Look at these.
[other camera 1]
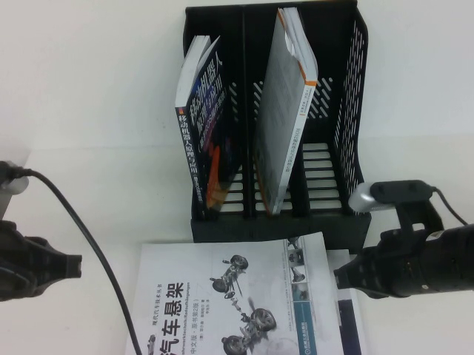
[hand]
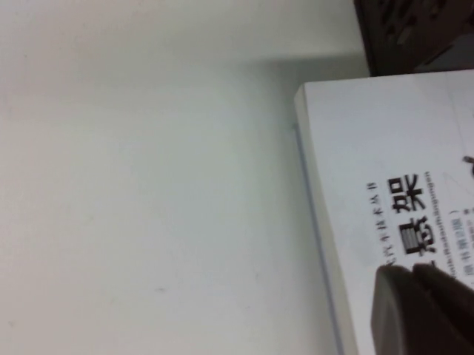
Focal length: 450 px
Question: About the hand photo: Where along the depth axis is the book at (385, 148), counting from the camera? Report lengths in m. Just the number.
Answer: 0.312

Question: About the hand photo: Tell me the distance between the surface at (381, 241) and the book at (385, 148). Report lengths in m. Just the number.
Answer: 0.065

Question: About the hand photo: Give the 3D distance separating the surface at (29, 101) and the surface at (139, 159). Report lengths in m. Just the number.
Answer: 0.082

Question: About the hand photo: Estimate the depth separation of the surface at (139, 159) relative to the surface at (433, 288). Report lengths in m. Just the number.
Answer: 0.214

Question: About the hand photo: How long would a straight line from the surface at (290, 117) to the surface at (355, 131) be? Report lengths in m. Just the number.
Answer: 0.055

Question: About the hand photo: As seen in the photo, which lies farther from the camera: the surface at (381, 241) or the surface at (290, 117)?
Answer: surface at (290, 117)

